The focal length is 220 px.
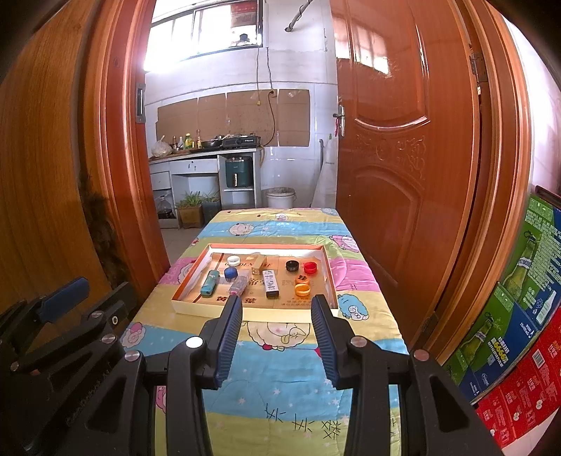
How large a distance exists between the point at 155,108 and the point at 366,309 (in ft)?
9.513

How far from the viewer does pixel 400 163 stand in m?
0.655

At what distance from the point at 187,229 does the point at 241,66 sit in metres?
1.905

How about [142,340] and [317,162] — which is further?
[317,162]

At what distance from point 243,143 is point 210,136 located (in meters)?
0.702

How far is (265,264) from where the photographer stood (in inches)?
20.26

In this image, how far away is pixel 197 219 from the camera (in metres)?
2.010

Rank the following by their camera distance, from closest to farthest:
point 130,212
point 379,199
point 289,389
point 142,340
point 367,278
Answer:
point 289,389 < point 142,340 < point 130,212 < point 367,278 < point 379,199

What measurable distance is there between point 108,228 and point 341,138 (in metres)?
1.155

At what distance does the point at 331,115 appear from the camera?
197.7 cm

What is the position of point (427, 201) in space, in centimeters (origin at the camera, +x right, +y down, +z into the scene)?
(48.1, -13.9, 56.3)

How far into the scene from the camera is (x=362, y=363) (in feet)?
0.215

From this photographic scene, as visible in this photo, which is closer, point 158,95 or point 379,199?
point 379,199

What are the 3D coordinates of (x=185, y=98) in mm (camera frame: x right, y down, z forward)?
(-1074, -1688, 1883)

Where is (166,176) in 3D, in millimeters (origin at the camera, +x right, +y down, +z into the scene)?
(-1094, -664, 1815)

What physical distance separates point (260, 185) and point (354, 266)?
5.763 ft

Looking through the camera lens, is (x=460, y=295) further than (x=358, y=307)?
Yes

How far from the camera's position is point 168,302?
39.1 centimetres

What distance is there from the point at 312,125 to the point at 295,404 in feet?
7.765

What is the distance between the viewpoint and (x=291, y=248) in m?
0.539

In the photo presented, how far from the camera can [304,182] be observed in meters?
2.300

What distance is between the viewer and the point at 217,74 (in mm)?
1765

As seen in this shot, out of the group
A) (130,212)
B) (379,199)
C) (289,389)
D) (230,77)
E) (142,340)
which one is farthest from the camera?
(230,77)
